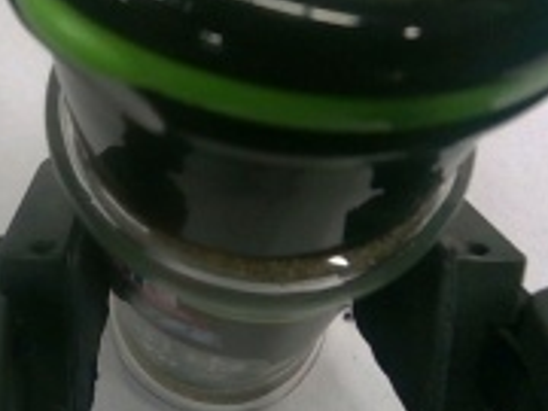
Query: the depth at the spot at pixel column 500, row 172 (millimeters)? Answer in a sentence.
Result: From the viewpoint of this photo, the spot at pixel column 500, row 172 is 157mm away.
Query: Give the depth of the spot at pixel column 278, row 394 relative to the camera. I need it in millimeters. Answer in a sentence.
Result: The spot at pixel column 278, row 394 appears at a camera distance of 126mm.
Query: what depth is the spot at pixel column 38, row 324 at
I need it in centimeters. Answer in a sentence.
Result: The spot at pixel column 38, row 324 is at a depth of 6.7cm.
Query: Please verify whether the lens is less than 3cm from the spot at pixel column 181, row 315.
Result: No.
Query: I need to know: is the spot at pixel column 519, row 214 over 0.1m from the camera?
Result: Yes.
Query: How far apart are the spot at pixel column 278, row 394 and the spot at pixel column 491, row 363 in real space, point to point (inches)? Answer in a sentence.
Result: A straight line from the spot at pixel column 278, row 394 to the spot at pixel column 491, row 363 would be 2.2in long.
